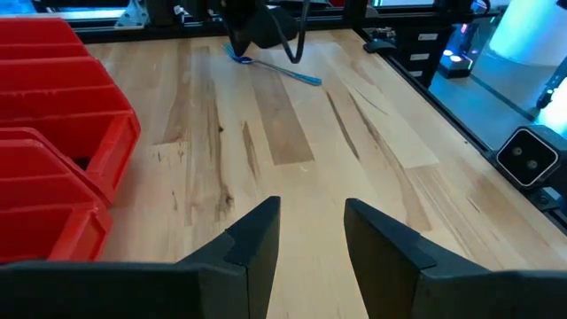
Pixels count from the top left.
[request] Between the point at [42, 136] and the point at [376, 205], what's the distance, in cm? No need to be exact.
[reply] Looks like 25cm.
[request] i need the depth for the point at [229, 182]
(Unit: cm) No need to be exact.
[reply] 28cm.
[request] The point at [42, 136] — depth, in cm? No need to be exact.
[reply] 17cm or so.
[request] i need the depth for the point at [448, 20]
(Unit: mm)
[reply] The camera is 608mm from the point at [448, 20].
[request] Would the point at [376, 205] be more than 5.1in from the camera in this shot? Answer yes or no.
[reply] yes
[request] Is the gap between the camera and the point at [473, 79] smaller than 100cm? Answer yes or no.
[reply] no
